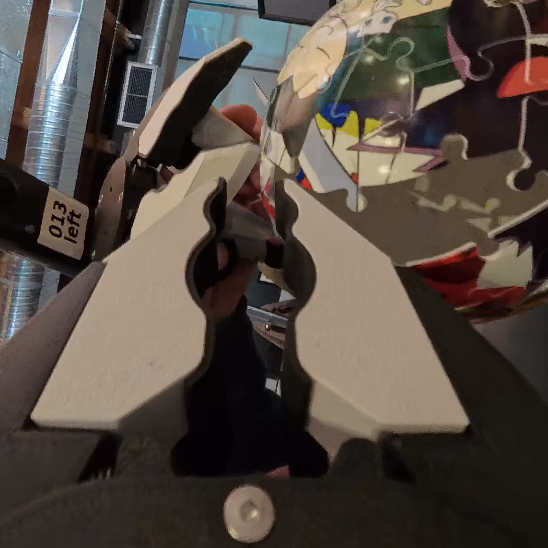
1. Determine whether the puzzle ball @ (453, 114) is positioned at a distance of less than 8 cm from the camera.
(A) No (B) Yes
(A) No
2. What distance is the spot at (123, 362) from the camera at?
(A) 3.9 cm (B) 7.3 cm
(B) 7.3 cm
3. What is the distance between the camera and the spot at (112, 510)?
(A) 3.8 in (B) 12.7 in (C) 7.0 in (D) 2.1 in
(D) 2.1 in
